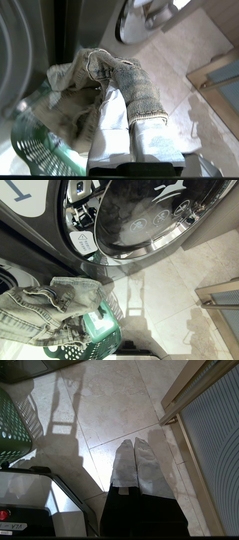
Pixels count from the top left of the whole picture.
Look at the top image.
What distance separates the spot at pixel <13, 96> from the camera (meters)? 0.295 meters
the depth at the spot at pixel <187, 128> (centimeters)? 89.2 centimeters
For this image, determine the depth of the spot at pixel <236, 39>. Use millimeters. 1187 millimeters
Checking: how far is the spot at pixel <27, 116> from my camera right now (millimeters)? 396 millimeters
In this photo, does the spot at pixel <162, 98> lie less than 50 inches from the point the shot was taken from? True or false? True
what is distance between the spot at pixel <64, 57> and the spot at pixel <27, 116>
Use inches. 6.9 inches
